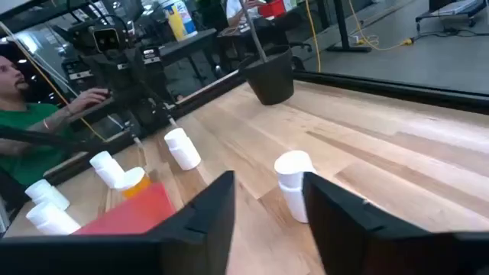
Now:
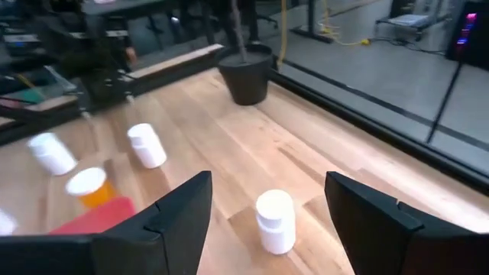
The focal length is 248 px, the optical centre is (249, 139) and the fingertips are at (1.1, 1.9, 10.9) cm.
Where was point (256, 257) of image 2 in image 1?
[285, 228]
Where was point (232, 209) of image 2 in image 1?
[262, 190]
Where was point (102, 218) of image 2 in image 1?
[139, 206]
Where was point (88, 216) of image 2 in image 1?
[127, 204]
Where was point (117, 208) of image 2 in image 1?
[151, 193]
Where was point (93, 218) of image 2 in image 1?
[132, 206]
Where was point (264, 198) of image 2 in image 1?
[282, 159]
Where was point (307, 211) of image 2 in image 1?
[339, 179]
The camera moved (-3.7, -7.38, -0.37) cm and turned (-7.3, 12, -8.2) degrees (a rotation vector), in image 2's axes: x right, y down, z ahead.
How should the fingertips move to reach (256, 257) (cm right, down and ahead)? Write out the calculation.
In image 1: (285, 228)
Lens distortion: small
Corrected for the turn = (285, 228) rotated by (7.3, -12, 8.2) degrees = (222, 194)
Shift in y = 194 - 257 = -63 px
Pixels from centre = 194 - 139 = 55 px
Depth = (focal length × move down - pixels from centre × move ahead) / shift = (248 × (-7.38) - 55 × (-0.37)) / (-63) = (-1830.24 - (-20.35)) / (-63) = -1809.89 / (-63) = 28.7 cm
Right of the camera = (x - centre x) × depth / focal length = (256 - 249) × 28.7 / 248 = 0.8 cm
Down from the camera = (y - centre y) × depth / focal length = (257 - 139) × 28.7 / 248 = 13.7 cm
Offset = (right, down, depth) - fingertips = (0.8, 13.7, 28.7) - (1.1, 1.9, 10.9) = (-0.3, 11.8, 17.8) cm
Would closing now pinch that exact spot? no
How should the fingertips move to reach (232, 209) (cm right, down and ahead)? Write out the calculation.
In image 1: (262, 190)
Lens distortion: small
Corrected for the turn = (262, 190) rotated by (7.3, -12, 8.2) degrees = (205, 156)
Shift in y = 156 - 209 = -53 px
Pixels from centre = 156 - 139 = 17 px
Depth = (focal length × move down - pixels from centre × move ahead) / shift = (248 × (-7.38) - 17 × (-0.37)) / (-53) = (-1830.24 - (-6.29)) / (-53) = -1823.95 / (-53) = 34.4 cm
Right of the camera = (x - centre x) × depth / focal length = (232 - 249) × 34.4 / 248 = -2.4 cm
Down from the camera = (y - centre y) × depth / focal length = (209 - 139) × 34.4 / 248 = 9.7 cm
Offset = (right, down, depth) - fingertips = (-2.4, 9.7, 34.4) - (1.1, 1.9, 10.9) = (-3.5, 7.8, 23.5) cm
Would closing now pinch that exact spot? no
